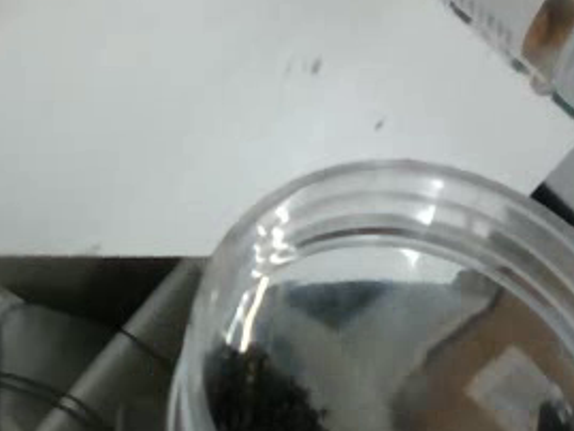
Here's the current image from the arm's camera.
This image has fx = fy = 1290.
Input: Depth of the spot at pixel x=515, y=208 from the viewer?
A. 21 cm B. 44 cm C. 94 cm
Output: A
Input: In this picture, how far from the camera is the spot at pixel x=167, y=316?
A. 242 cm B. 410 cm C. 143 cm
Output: C
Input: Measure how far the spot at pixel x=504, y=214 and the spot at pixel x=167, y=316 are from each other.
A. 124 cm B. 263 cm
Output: A
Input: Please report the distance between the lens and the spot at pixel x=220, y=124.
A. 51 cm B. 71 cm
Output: A
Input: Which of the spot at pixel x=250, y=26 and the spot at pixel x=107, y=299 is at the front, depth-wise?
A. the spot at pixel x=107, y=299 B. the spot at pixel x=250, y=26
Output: B
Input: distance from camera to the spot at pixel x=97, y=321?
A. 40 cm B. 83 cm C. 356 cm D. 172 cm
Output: D
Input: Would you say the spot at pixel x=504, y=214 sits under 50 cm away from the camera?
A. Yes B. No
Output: A
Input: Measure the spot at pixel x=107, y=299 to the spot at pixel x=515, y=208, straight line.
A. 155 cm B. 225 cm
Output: A
